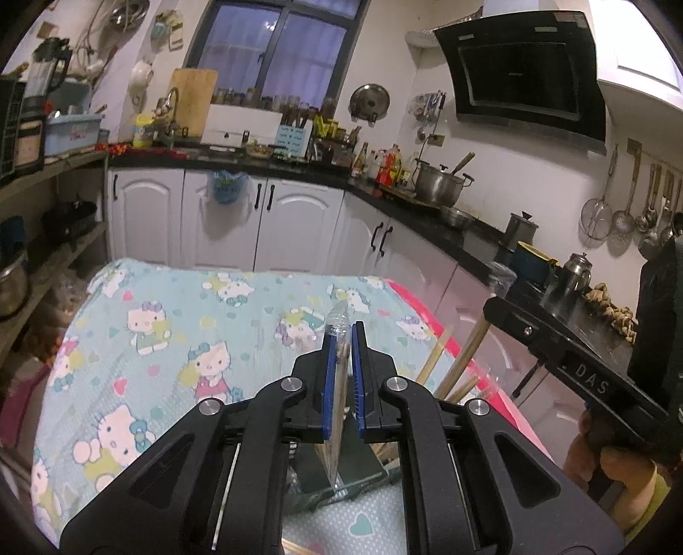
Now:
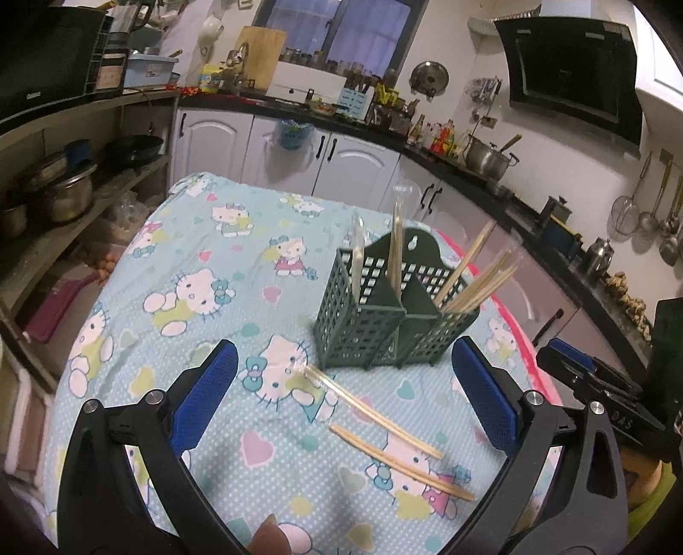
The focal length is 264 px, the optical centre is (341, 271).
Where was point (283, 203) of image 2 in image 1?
[207, 289]
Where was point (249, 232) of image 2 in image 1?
[166, 344]
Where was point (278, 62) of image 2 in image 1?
[210, 105]
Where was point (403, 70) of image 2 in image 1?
[341, 97]
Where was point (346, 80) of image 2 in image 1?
[282, 116]
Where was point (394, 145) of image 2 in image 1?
[337, 182]
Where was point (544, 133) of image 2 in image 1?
[497, 144]
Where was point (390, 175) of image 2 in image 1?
[336, 217]
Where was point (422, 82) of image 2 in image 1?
[362, 107]
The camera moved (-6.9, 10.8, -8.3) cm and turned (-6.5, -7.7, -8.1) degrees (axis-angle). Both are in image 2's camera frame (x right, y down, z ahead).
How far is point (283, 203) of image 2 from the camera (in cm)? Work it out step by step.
In image 1: (207, 289)
Lens distortion: too large to triangulate
Depth ~ 60.0 cm
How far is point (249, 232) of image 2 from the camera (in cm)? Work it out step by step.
In image 1: (166, 344)
Lens distortion: too large to triangulate
Depth ~ 46.2 cm
